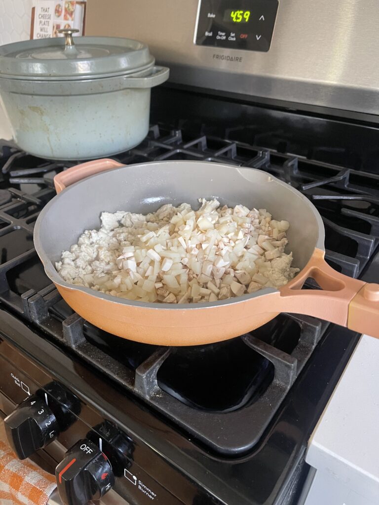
distance the black control knob at pixel (30, 426) and the spot at (376, 30)
Round it.
53 centimetres
what is distance of the pink skillet handle at pixel (83, 172) to the camera
Round it.
65 centimetres
Can you tell me which is farther away, the gray pan interior or the black control knob at pixel (30, 426)?
the gray pan interior
Guess how far the food in pan is from the lens. Round it.
59 centimetres
Which one is more distant from the lens: the spot at (376, 30) or the spot at (307, 331)?
the spot at (376, 30)
What's the camera's distance to the spot at (37, 111)? Round it.
70 centimetres
Could you estimate how far the spot at (105, 87) is from the camera? Round it.
69 centimetres
Work out how far the gray pan interior at pixel (173, 191) is from the pink skillet handle at pixel (83, 172). Round it.
10 centimetres
